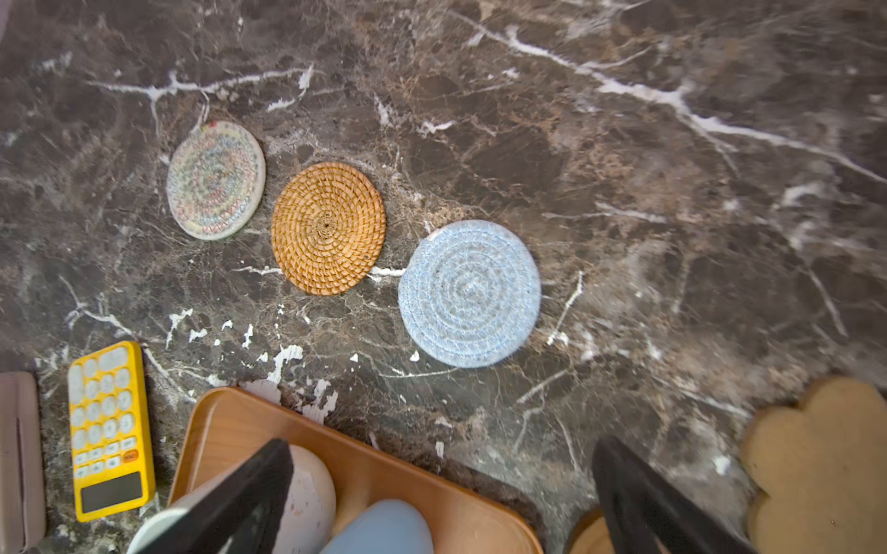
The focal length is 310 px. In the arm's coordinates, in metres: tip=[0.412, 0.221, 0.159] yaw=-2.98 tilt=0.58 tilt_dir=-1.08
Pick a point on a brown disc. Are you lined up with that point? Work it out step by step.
Brown disc: at (328, 222)
Going straight down, the gripper lands at: (477, 365)
Gap right in the image ≈ -0.125 m
Gap up in the image ≈ 0.109 m
Image right, in the arm's axes = (cos(yaw), sin(yaw)) = (cos(-2.98), sin(-2.98)) = (-0.987, -0.161)
Image up, in the arm's axes = (-sin(yaw), cos(yaw)) = (0.161, -0.987)
Move = gap right * image right + gap up * image up = -0.125 * (-0.987, -0.161) + 0.109 * (0.161, -0.987) = (0.141, -0.087) m
Target = tip + move = (0.412, 0.221) + (0.141, -0.087) = (0.553, 0.134) m
Length of the move = sqrt(0.141^2 + (-0.087)^2) = 0.166 m
Lined up (within 0.02 m)? 0.166 >= 0.02, so no
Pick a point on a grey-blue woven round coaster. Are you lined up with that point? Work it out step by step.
Grey-blue woven round coaster: at (469, 289)
Going straight down, the gripper lands at: (477, 365)
Gap right in the image ≈ -0.005 m
Gap up in the image ≈ 0.054 m
Image right, in the arm's axes = (cos(yaw), sin(yaw)) = (cos(-2.98), sin(-2.98)) = (-0.987, -0.161)
Image up, in the arm's axes = (-sin(yaw), cos(yaw)) = (0.161, -0.987)
Move = gap right * image right + gap up * image up = -0.005 * (-0.987, -0.161) + 0.054 * (0.161, -0.987) = (0.014, -0.052) m
Target = tip + move = (0.412, 0.221) + (0.014, -0.052) = (0.426, 0.169) m
Length of the move = sqrt(0.014^2 + (-0.052)^2) = 0.054 m
Lined up (within 0.02 m)? 0.054 >= 0.02, so no
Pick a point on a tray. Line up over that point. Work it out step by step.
Tray: at (235, 422)
Going straight down, the gripper lands at: (477, 365)
Gap right in the image ≈ -0.213 m
Gap up in the image ≈ -0.053 m
Image right, in the arm's axes = (cos(yaw), sin(yaw)) = (cos(-2.98), sin(-2.98)) = (-0.987, -0.161)
Image up, in the arm's axes = (-sin(yaw), cos(yaw)) = (0.161, -0.987)
Move = gap right * image right + gap up * image up = -0.213 * (-0.987, -0.161) + (-0.053) * (0.161, -0.987) = (0.202, 0.087) m
Target = tip + move = (0.412, 0.221) + (0.202, 0.087) = (0.614, 0.308) m
Length of the move = sqrt(0.202^2 + 0.087^2) = 0.220 m
Lined up to begin with (within 0.02 m)? 0.220 >= 0.02, so no
